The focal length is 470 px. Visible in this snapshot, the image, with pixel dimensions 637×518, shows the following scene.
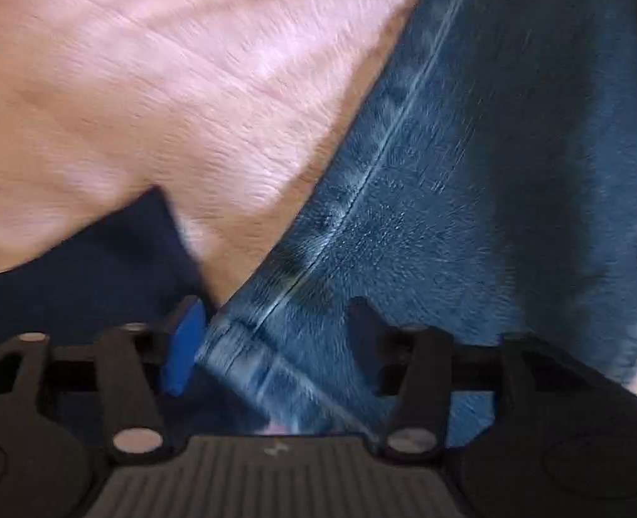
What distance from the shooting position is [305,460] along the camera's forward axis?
62 millimetres

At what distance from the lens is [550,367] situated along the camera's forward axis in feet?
0.29

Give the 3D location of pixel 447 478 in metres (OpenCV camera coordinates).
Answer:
(0.018, 0.031, 0.058)

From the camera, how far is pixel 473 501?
53mm

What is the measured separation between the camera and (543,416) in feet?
0.22

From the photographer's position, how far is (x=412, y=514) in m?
0.05

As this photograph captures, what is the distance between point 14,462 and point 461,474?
62 mm

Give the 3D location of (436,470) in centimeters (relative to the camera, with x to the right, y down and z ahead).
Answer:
(1.7, 3.0, 6.0)

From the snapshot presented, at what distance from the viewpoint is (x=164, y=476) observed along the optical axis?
0.185ft

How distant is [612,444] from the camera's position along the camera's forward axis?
58mm

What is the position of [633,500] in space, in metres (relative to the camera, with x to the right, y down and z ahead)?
(0.043, 0.034, 0.046)

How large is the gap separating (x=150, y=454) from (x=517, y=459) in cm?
5.2

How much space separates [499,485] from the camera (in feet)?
0.18

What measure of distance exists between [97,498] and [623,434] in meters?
0.08

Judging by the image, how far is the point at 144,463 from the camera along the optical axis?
0.06 m
